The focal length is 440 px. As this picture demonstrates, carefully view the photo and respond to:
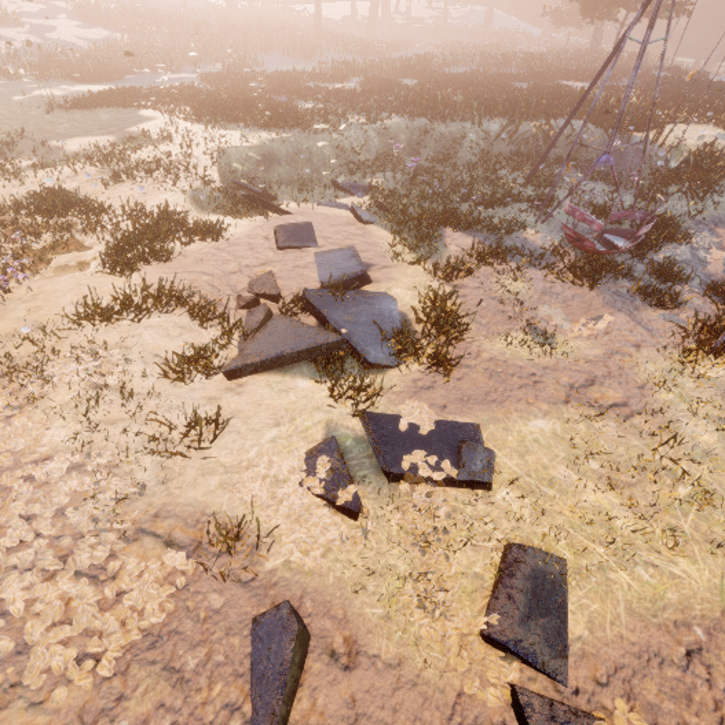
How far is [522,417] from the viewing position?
21.0 feet

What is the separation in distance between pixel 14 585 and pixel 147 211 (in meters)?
9.92

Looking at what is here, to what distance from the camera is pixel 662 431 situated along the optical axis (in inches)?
242

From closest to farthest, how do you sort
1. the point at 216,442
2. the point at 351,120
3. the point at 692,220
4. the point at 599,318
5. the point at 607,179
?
1. the point at 216,442
2. the point at 599,318
3. the point at 692,220
4. the point at 607,179
5. the point at 351,120

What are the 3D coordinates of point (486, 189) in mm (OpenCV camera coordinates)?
(4103, -5762, 14537)

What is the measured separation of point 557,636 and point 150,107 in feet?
75.9

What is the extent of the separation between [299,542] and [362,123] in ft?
55.1

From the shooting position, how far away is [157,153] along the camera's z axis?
1379 centimetres

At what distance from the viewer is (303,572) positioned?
4585 millimetres

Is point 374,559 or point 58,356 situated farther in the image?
point 58,356

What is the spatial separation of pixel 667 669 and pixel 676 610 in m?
0.61

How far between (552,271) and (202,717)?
9780 millimetres

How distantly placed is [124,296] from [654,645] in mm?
8523

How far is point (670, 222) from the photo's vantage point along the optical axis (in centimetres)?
1206

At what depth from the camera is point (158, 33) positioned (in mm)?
38215

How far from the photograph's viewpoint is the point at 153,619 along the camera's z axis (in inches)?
163

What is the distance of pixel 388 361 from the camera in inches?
285

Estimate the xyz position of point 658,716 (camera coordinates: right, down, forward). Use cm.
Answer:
(246, 294, 375)

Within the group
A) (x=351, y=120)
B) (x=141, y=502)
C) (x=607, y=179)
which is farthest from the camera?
(x=351, y=120)

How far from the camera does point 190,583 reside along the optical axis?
14.6 feet

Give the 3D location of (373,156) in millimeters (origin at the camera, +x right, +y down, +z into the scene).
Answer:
(430, -8111, 17126)

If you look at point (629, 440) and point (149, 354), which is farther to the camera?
point (149, 354)

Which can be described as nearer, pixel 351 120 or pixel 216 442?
pixel 216 442
